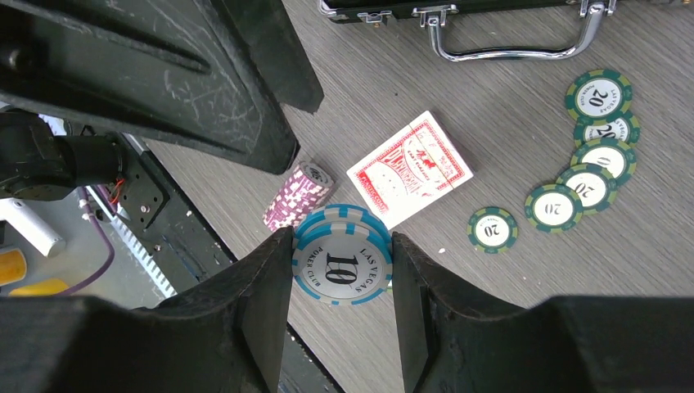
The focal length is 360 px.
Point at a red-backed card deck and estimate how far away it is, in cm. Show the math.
Location: (412, 169)
Edges: (366, 202), (450, 143)
Size in pixels = sqrt((450 - 366)^2 + (202 - 143)^2) = 103 px
True size: about 8.8 cm
Depth = focal length * true size / size in pixels = 360 * 8.8 / 103 = 30.8 cm
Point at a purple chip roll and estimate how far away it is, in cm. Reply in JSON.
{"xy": [302, 194], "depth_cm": 32.3}
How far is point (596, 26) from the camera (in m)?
0.232
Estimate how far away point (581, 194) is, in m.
0.265
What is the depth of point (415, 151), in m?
0.296
